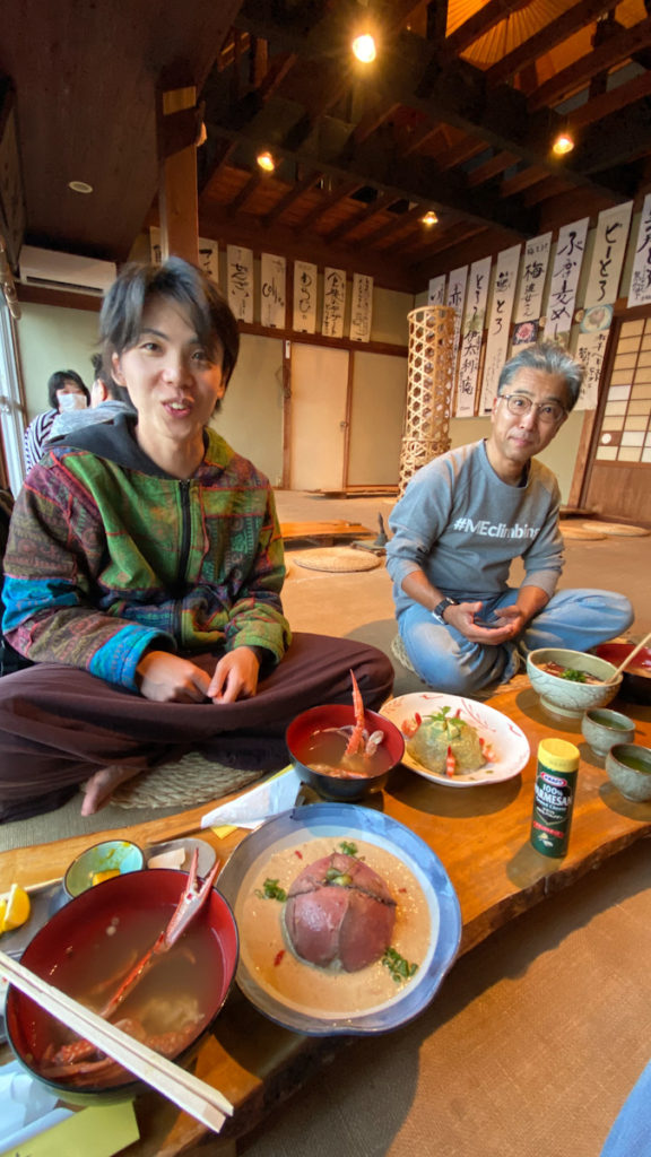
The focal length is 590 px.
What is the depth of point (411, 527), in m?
1.238
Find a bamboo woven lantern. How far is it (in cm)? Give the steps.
Position in the image: (426, 389)
Endpoints: (401, 495), (435, 305)
Size in the image = sqrt((435 - 401)^2 + (495 - 305)^2) = 193 px
Actual size ≈ 104.6 cm
Distance = focal length * actual size / size in the image = 590 * 104.6 / 193 = 319.8 cm
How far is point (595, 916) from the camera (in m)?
0.776
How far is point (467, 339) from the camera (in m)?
4.617
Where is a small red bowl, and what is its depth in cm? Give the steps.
Position in the image: (339, 720)
Endpoints: (285, 733), (397, 765)
Size in the image = sqrt((397 - 285)^2 + (765 - 733)^2) = 116 px
Actual size ≈ 14.4 cm
Distance = focal length * actual size / size in the image = 590 * 14.4 / 116 = 73.2 cm
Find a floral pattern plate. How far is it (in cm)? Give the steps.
Position in the image: (477, 719)
Endpoints: (385, 703), (526, 763)
Size in the image = sqrt((526 - 385)^2 + (763 - 703)^2) = 153 px
Actual size ≈ 21.1 cm
Distance = focal length * actual size / size in the image = 590 * 21.1 / 153 = 81.4 cm
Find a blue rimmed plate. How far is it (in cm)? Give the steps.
Position in the image: (314, 981)
Endpoints: (284, 812), (390, 1027)
Size in the image = sqrt((390 - 284)^2 + (1027 - 812)^2) = 240 px
Actual size ≈ 22.4 cm
Distance = focal length * actual size / size in the image = 590 * 22.4 / 240 = 55.1 cm
